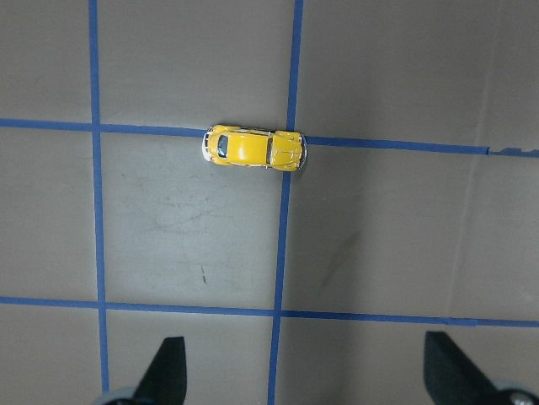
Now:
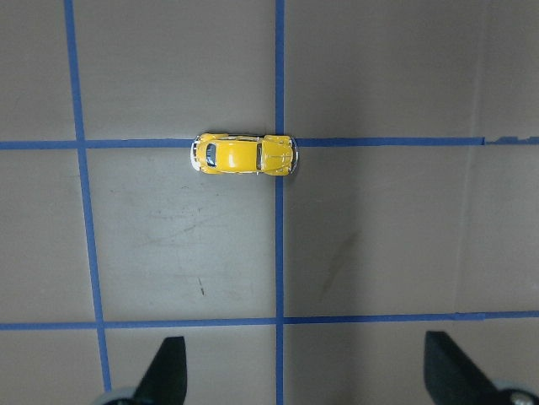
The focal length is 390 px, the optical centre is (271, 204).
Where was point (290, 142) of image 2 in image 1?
[299, 139]
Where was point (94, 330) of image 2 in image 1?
[96, 310]
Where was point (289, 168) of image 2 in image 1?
[297, 164]
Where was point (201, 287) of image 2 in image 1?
[203, 275]
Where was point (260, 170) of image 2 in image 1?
[269, 164]
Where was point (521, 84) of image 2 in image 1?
[528, 98]
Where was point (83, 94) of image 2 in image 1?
[102, 78]
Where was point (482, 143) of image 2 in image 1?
[487, 152]
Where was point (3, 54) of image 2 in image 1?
[27, 34]
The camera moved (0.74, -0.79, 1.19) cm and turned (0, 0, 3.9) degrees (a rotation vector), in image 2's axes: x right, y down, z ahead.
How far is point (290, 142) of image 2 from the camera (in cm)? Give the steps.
Match in image 1: (299, 139)
Lens distortion: small
With the camera's turn undone = (299, 139) rotated by (0, 0, -3.9) degrees = (295, 137)
Parallax in x = 295 - 290 = 5 px, too small to triangulate
Estimated depth ≈ 46.1 cm
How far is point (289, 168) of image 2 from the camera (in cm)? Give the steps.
Match in image 1: (297, 164)
Lens distortion: small
With the camera's turn undone = (297, 164) rotated by (0, 0, -3.9) degrees = (294, 162)
Parallax in y = 162 - 168 = -6 px, too small to triangulate
Estimated depth ≈ 46.5 cm
